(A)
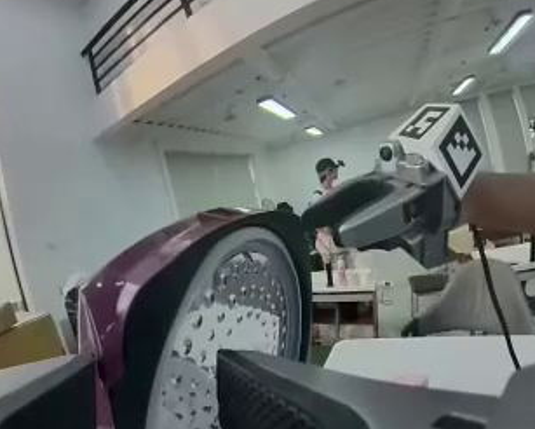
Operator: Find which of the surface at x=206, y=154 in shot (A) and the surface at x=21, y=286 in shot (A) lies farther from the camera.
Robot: the surface at x=206, y=154 in shot (A)
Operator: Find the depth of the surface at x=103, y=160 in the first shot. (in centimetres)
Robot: ~280 centimetres
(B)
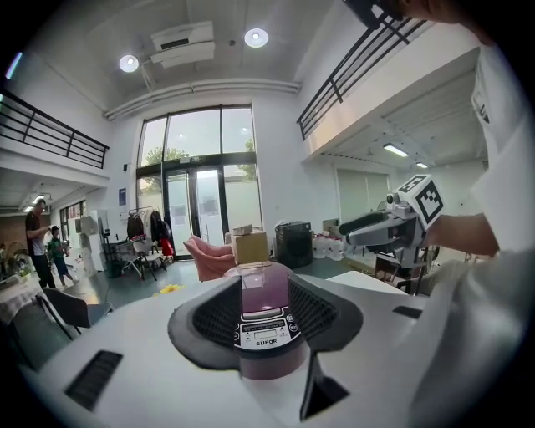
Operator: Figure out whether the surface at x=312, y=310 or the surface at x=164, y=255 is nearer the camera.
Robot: the surface at x=312, y=310
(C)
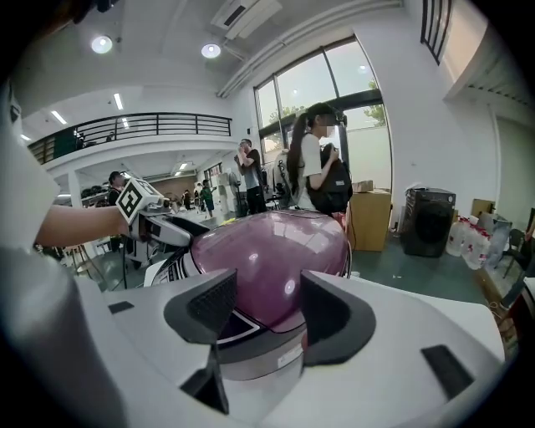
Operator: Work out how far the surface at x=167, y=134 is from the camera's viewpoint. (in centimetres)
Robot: ~282 centimetres
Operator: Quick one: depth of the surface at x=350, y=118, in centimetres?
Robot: ~213 centimetres
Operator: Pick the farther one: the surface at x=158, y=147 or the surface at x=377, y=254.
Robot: the surface at x=158, y=147
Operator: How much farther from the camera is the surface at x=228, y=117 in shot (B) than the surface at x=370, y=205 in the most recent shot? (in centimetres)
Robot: 187 centimetres
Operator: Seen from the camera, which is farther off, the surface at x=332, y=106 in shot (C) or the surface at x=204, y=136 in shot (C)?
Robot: the surface at x=204, y=136 in shot (C)
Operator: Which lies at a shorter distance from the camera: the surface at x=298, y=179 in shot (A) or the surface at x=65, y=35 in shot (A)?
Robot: the surface at x=65, y=35 in shot (A)
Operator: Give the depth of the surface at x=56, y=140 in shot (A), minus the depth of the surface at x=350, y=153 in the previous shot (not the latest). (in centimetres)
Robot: -103 centimetres
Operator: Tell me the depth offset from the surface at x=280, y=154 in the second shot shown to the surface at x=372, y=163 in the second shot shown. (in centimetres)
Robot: ~72 centimetres
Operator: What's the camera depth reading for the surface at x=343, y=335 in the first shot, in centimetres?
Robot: ~211 centimetres
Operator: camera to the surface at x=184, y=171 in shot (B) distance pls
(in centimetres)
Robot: ~302 centimetres
